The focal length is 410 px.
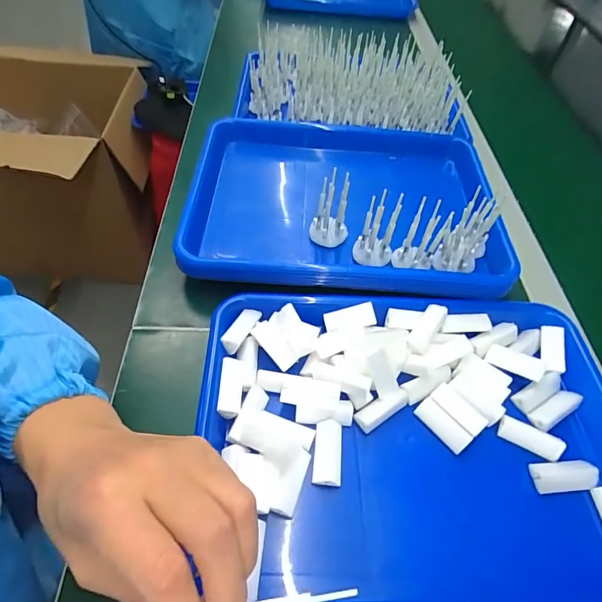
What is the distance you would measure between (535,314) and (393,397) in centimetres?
16.8

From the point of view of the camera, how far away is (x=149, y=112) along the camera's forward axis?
3.352 ft

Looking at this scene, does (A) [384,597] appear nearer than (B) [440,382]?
Yes

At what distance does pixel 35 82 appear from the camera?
43.99 inches

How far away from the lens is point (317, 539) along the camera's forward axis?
0.286m

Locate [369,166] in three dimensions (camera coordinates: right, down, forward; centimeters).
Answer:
(9.1, -18.0, 55.5)

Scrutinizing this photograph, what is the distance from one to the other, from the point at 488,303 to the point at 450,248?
6.4cm

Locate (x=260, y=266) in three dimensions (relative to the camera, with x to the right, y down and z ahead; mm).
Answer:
(-37, -31, 379)

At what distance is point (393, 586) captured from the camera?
0.883ft

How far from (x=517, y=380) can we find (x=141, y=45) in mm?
1333

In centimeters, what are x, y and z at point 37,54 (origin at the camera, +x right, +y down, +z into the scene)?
(-71.3, -66.6, 112.1)

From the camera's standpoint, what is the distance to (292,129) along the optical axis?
521mm

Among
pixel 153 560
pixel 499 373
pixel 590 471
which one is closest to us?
pixel 153 560

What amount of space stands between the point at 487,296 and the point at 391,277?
9.4cm

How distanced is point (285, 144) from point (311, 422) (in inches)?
14.11

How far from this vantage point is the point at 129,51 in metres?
1.228

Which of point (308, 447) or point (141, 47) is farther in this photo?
point (141, 47)

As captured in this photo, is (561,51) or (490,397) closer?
(490,397)

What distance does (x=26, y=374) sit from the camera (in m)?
0.250

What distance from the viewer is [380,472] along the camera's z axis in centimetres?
31.5

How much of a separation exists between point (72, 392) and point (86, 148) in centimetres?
81.0

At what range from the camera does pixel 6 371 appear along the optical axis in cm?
24.4

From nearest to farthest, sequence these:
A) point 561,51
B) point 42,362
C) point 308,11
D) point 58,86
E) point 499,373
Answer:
1. point 42,362
2. point 499,373
3. point 308,11
4. point 58,86
5. point 561,51
